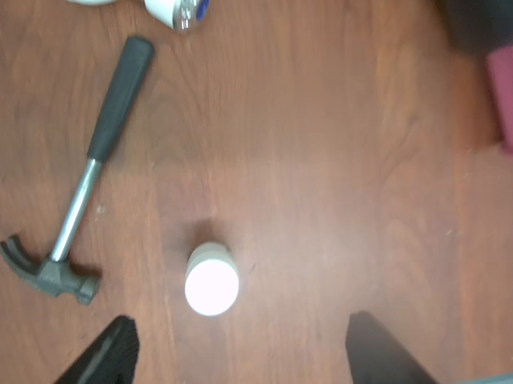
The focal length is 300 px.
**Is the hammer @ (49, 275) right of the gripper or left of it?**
Left

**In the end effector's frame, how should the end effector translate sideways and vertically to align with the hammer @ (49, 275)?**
124 mm to the left; 64 mm down

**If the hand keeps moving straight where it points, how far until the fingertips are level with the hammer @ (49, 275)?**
75 mm

